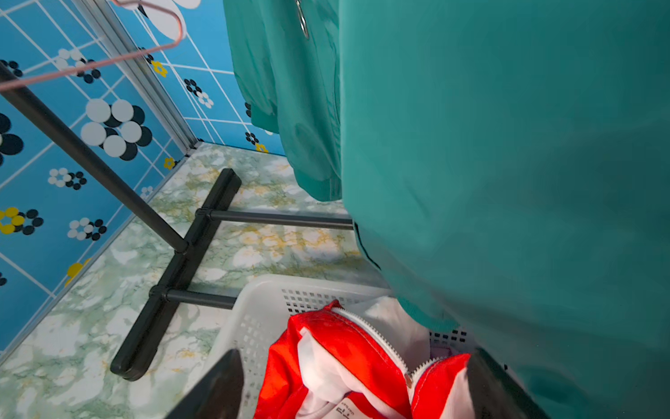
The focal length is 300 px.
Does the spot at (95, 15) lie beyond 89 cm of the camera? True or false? false
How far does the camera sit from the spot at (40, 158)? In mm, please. Close to 606 mm.
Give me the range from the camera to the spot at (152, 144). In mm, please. Maybe 806 mm.
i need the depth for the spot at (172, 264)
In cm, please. Its depth is about 55.2 cm.
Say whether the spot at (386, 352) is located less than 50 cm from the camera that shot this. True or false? true
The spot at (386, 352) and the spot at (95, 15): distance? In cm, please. They're about 81.6 cm apart.
